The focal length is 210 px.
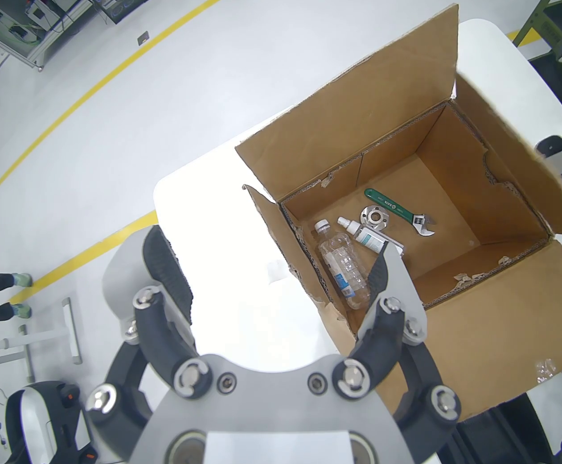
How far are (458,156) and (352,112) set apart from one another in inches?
8.73

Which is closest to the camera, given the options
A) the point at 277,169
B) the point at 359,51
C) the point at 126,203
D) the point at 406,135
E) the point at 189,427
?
the point at 189,427

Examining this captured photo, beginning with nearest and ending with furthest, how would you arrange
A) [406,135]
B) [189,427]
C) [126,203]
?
[189,427] < [406,135] < [126,203]

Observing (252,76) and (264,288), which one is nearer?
(264,288)

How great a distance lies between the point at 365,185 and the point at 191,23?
205.7 centimetres

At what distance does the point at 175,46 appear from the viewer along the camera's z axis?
153.7cm

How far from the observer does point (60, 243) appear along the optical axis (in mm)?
1542

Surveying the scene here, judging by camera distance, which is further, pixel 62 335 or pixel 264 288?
pixel 62 335

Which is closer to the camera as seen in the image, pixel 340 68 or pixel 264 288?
pixel 264 288

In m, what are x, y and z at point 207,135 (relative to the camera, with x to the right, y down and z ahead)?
(-0.467, -0.617, 1.336)

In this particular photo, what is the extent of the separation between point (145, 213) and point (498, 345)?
1.646 meters

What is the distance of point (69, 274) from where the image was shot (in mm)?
1474

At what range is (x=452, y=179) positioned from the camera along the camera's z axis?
15.55 inches

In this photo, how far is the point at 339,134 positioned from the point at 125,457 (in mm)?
340

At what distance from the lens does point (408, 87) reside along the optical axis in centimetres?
27.2

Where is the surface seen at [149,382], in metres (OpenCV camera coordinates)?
(-0.795, 0.908, 1.202)

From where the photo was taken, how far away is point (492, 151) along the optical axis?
0.946 ft

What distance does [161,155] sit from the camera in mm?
1407

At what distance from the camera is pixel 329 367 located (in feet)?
0.206

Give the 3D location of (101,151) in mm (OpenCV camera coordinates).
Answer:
(-1405, -632, 1564)

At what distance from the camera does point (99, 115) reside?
1.640 m

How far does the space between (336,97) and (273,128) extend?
84 millimetres

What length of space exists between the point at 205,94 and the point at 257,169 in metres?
1.466
